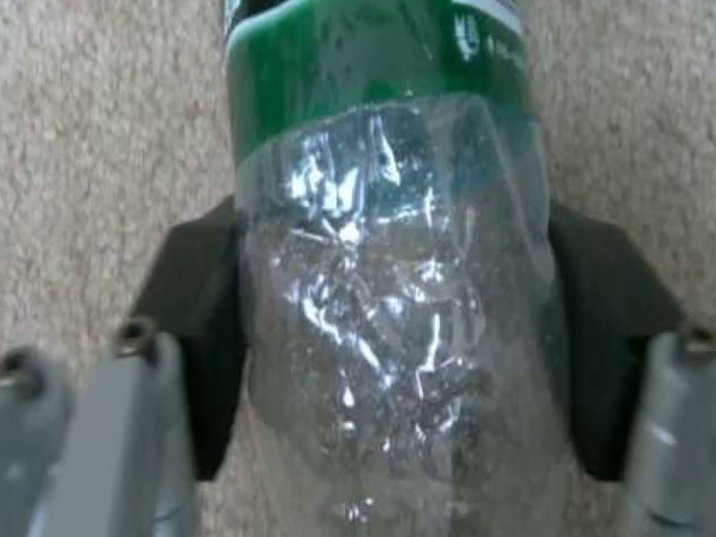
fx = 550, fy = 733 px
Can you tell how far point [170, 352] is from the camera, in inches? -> ~3.3 inches
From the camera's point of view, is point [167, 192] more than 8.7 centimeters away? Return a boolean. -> True
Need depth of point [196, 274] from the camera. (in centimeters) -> ~9.5 centimeters
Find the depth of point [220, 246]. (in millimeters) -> ~100 millimeters
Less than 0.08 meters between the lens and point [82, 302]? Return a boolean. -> False
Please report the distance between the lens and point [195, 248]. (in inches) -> ~3.9 inches
